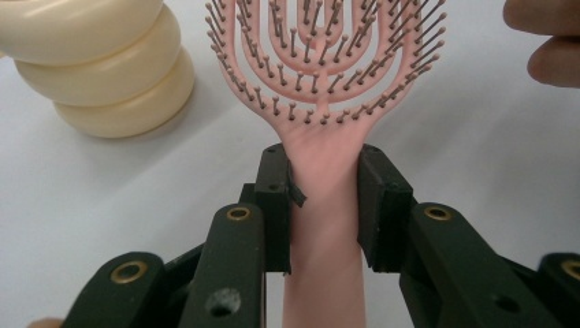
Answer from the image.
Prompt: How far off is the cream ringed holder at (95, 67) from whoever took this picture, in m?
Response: 0.172 m

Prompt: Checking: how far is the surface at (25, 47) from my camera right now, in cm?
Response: 15.4 cm

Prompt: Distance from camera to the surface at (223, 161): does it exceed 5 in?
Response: yes

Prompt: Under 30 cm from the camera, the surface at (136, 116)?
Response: yes

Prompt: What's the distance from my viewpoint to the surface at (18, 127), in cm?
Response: 23.6 cm

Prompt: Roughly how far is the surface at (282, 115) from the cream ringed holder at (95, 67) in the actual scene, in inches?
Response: 5.7 in

